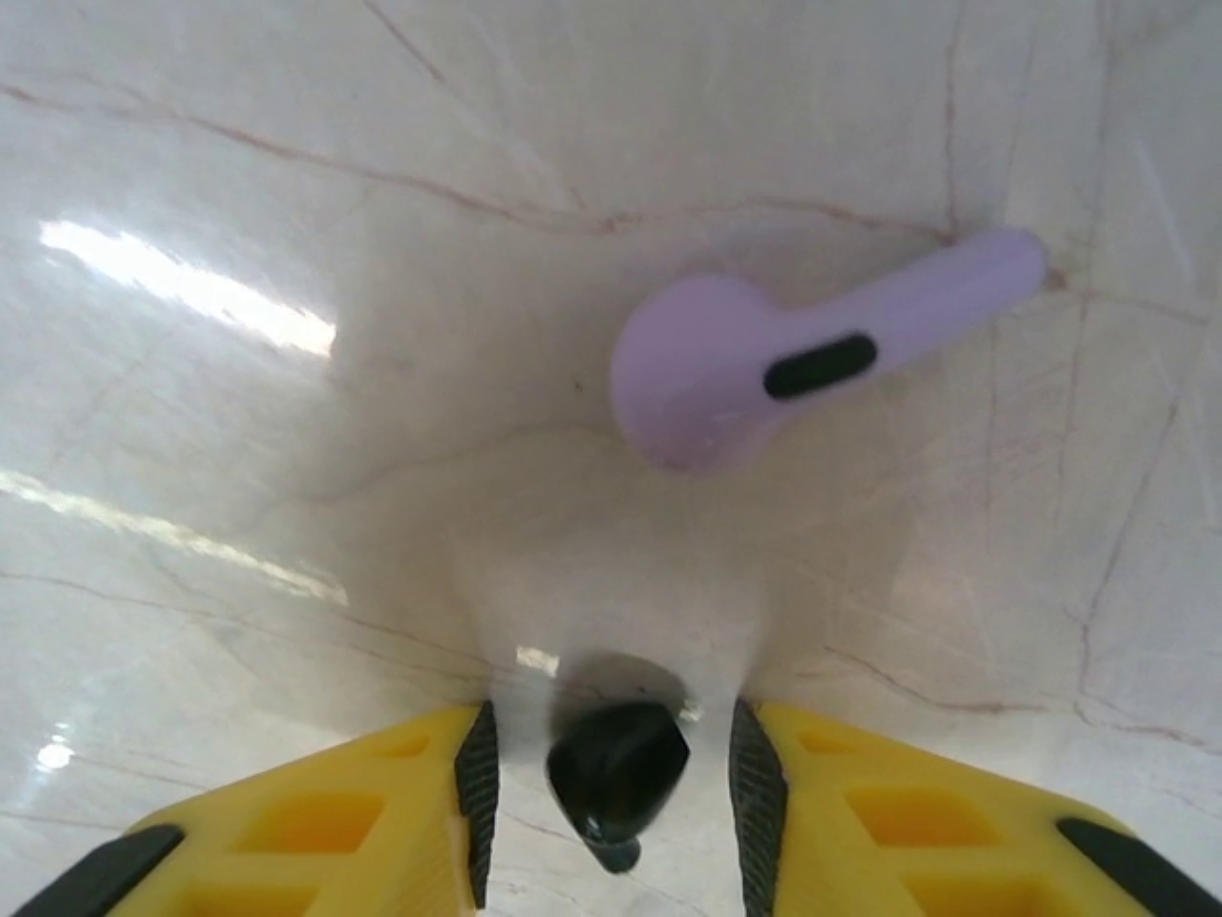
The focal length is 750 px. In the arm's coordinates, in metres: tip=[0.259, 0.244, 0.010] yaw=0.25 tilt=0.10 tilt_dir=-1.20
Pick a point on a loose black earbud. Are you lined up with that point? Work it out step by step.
Loose black earbud: pixel (619, 768)
Where the gripper would land: (613, 744)
Error right in the image ≈ 0.001 m
Error up in the image ≈ 0.006 m (as if seen from straight overhead; perspective puts the point's pixel below the landing spot)
Image right, in the arm's axes = (cos(yaw), sin(yaw)) = (cos(0.25), sin(0.25)) = (0.969, 0.247)
Image up, in the arm's axes = (-sin(yaw), cos(yaw)) = (-0.247, 0.969)
Move = error right * image right + error up * image up = 0.001 * (0.969, 0.247) + 0.006 * (-0.247, 0.969) = (-0.001, 0.006) m
Goal = tip + move = (0.259, 0.244) + (-0.001, 0.006) = (0.258, 0.250) m
Distance to move = sqrt((-0.001)^2 + 0.006^2) = 0.006 m
Lined up (within 0.02 m)? 0.006 < 0.02, so yes
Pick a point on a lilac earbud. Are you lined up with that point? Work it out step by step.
Lilac earbud: pixel (764, 375)
Where the gripper would land: (613, 744)
Error right in the image ≈ 0.011 m
Error up in the image ≈ 0.058 m
Image right, in the arm's axes = (cos(yaw), sin(yaw)) = (cos(0.25), sin(0.25)) = (0.969, 0.247)
Image up, in the arm's axes = (-sin(yaw), cos(yaw)) = (-0.247, 0.969)
Move = error right * image right + error up * image up = 0.011 * (0.969, 0.247) + 0.058 * (-0.247, 0.969) = (-0.004, 0.059) m
Goal = tip + move = (0.259, 0.244) + (-0.004, 0.059) = (0.255, 0.303) m
Distance to move = sqrt((-0.004)^2 + 0.059^2) = 0.059 m
Lined up (within 0.02 m)? 0.059 >= 0.02, so no
